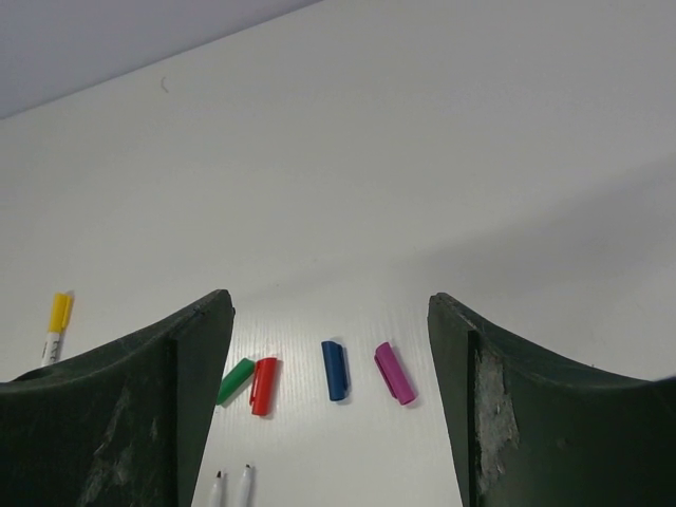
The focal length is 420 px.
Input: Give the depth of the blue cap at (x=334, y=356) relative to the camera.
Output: It's about 29.5 cm away.
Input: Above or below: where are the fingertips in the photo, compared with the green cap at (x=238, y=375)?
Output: In the photo, the fingertips are above the green cap at (x=238, y=375).
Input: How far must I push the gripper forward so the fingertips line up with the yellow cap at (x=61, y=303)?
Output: 13.3 cm ahead.
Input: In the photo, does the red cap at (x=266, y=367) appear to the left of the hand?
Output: Yes
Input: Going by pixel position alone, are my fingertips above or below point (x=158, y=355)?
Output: The fingertips appear above point (x=158, y=355) in the camera image.
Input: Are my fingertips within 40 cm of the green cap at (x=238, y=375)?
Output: Yes
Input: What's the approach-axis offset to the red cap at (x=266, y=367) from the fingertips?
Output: Estimated 4.6 cm.
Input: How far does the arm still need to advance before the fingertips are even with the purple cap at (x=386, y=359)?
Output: That'd be 4.0 cm.
